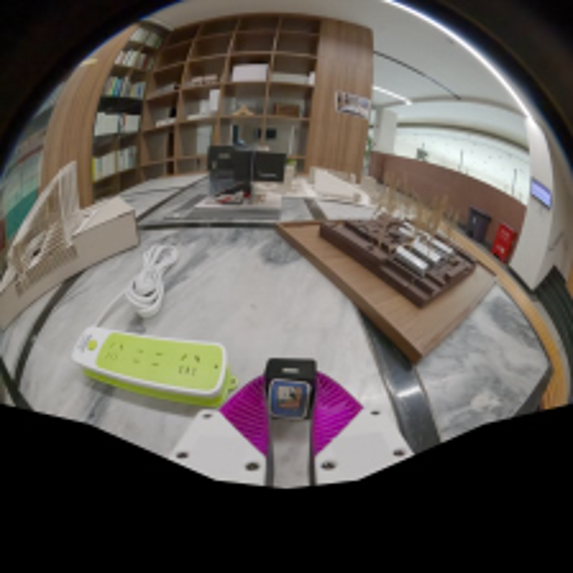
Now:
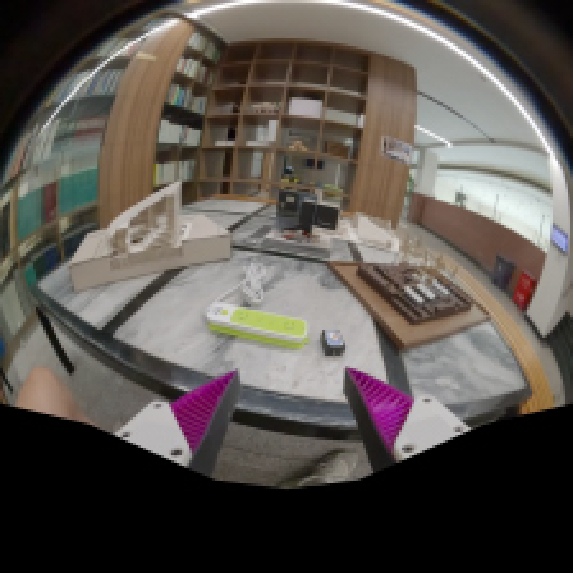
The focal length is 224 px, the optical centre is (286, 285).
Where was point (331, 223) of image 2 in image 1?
[277, 175]
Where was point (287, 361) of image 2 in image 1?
[196, 439]
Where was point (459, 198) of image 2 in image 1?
[420, 154]
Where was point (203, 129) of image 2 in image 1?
[142, 113]
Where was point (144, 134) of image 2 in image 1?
[80, 131]
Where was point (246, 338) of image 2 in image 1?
[128, 391]
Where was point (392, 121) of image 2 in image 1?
[346, 77]
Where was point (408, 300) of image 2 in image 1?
[405, 268]
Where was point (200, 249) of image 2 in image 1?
[97, 241]
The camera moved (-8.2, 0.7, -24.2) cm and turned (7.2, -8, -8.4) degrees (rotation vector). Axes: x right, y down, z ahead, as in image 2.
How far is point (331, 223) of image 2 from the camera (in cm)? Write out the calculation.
Match in image 1: (277, 175)
Lens distortion: too large to triangulate
Estimated depth: about 89.8 cm
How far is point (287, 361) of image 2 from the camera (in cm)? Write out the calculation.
Match in image 1: (196, 439)
Lens distortion: too large to triangulate
Estimated depth: about 38.7 cm
